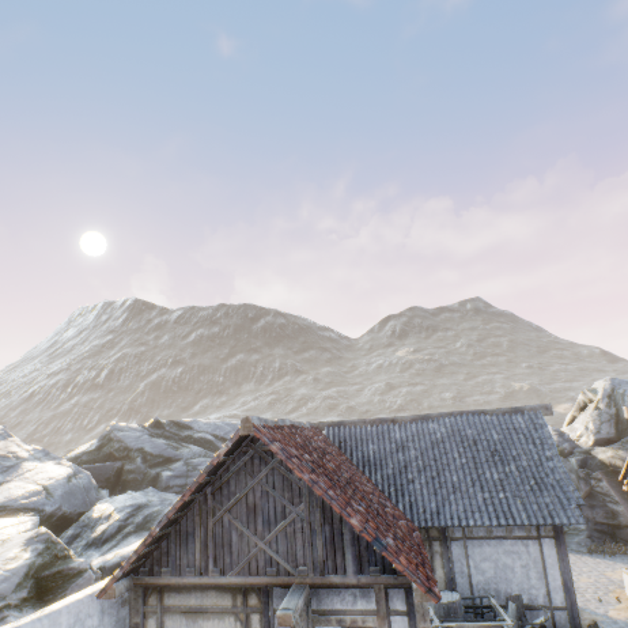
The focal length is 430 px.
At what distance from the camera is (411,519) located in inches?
471

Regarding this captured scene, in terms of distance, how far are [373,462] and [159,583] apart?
7601 mm

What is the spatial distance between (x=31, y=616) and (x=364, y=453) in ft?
32.3

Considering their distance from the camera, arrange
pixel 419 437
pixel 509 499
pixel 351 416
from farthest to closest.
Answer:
pixel 351 416 > pixel 419 437 > pixel 509 499

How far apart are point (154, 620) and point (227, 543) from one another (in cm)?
228

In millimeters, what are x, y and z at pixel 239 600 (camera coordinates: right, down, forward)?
(-1450, 5633, 7976)

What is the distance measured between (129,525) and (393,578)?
14348mm

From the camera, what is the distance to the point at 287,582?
7.66 m

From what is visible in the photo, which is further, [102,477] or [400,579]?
[102,477]

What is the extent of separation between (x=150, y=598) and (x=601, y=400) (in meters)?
22.3

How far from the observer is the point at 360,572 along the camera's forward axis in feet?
24.9

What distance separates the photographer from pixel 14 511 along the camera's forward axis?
1558 cm

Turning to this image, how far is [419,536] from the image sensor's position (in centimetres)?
1053

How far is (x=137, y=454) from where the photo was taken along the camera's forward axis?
24.9m

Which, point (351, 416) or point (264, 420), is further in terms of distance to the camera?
point (351, 416)

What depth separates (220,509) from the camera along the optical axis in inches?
323

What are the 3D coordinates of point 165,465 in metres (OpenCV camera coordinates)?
(-8.88, 9.23, 24.72)

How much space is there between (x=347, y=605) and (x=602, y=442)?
60.8 feet

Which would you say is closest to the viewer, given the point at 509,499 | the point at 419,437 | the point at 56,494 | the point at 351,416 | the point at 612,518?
the point at 509,499

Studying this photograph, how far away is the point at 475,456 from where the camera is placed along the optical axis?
13415 mm

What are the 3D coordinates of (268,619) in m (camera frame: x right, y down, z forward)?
(-0.87, 5.86, 7.79)

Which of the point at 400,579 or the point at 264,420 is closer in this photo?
the point at 400,579

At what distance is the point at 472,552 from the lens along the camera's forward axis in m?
12.3
